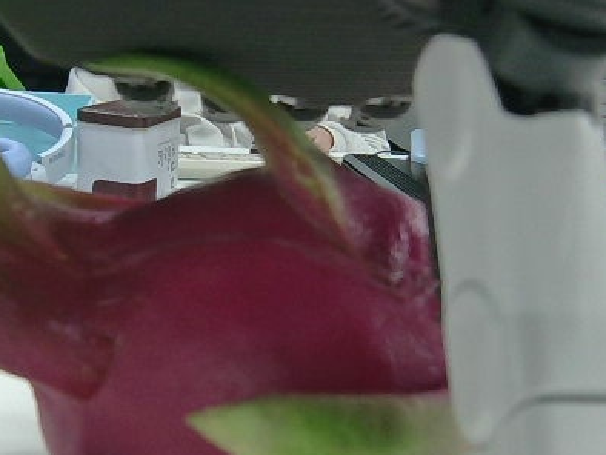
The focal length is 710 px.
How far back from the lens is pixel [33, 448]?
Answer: 8.4in
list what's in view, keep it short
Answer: dragon fruit, gripper parts, white container with brown lid, light blue round object, person's hand and sleeve
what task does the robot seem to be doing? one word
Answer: grasping
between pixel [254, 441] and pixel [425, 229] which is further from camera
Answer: pixel [425, 229]
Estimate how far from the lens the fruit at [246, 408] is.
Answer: 3.8in
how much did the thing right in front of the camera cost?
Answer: can't tell from the photo
